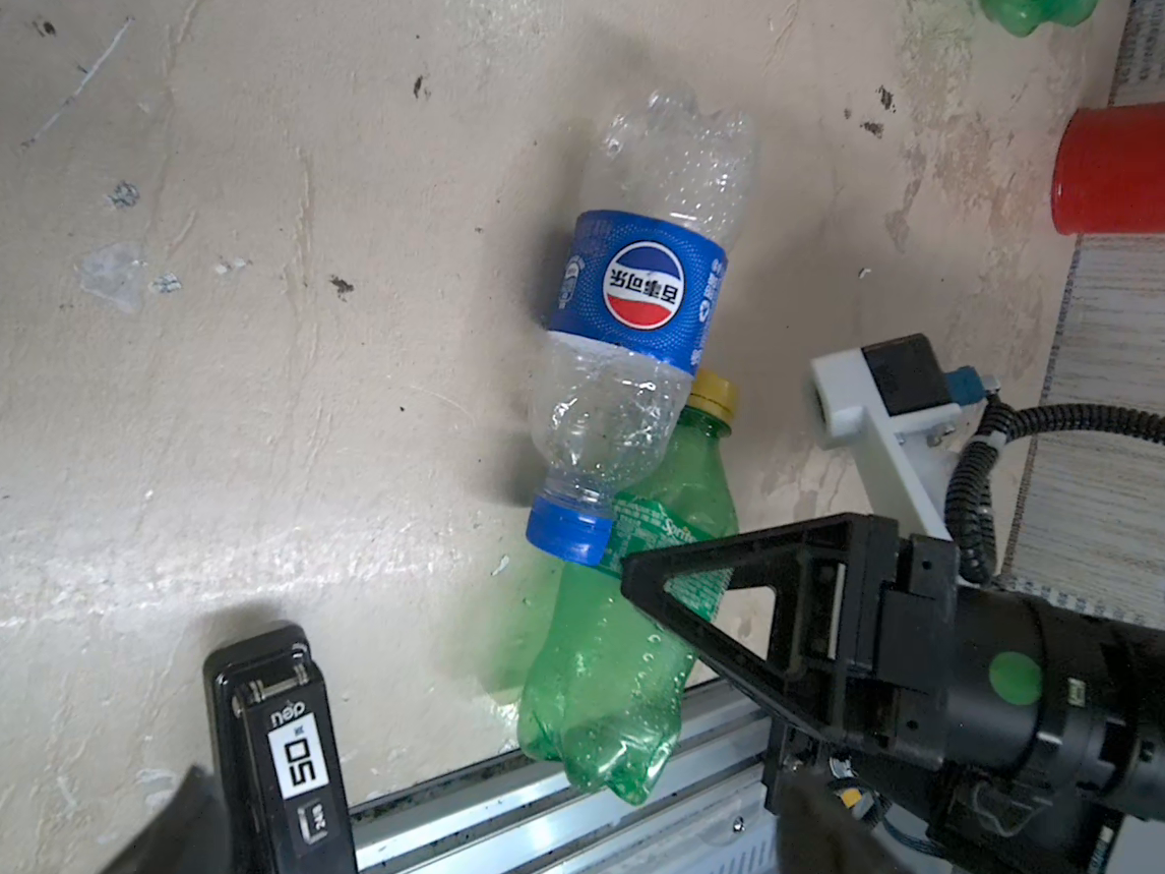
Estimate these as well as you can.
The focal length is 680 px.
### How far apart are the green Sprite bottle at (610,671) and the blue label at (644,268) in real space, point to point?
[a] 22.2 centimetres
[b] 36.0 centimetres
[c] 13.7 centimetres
[c] 13.7 centimetres

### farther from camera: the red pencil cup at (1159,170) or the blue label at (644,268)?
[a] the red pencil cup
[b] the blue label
[a] the red pencil cup

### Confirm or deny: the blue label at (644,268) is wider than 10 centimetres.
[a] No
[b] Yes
[a] No

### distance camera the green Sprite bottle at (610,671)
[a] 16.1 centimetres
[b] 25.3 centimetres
[b] 25.3 centimetres

